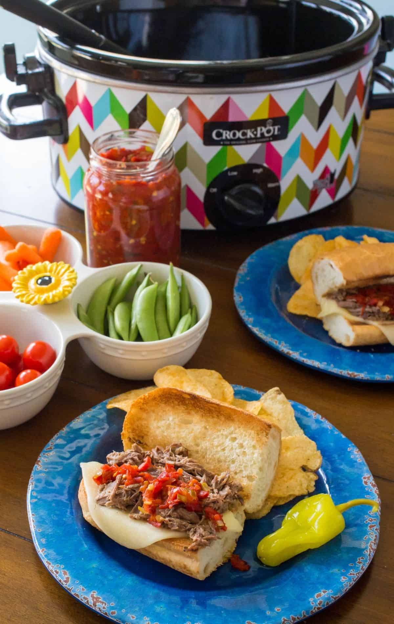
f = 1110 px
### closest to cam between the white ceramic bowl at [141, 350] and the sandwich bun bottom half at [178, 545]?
Going with the sandwich bun bottom half.

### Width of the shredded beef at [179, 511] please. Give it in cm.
Close to 5.9cm.

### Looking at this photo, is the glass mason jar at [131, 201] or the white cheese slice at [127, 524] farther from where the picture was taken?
The glass mason jar.

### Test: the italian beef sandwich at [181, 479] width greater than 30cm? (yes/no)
No

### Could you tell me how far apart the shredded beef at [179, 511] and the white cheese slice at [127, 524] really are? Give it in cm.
It's about 3.9cm.

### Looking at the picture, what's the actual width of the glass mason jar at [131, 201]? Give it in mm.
About 91mm.

